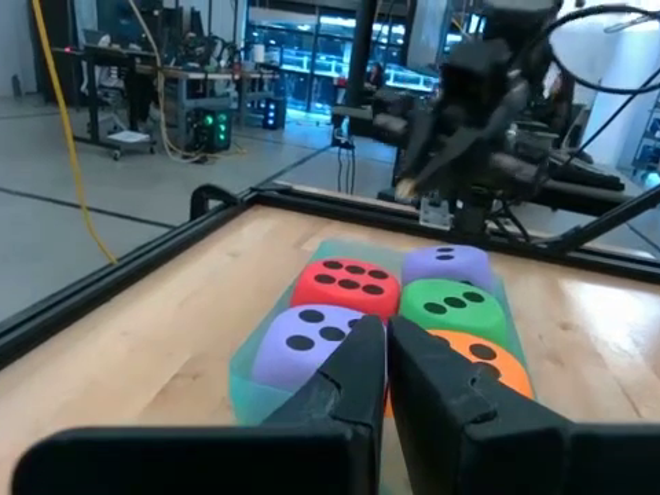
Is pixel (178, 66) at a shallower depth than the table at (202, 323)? No.
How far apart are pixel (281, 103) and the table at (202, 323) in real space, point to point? 512.8 cm.
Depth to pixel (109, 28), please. 406.3 cm.
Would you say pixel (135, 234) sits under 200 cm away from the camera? No.
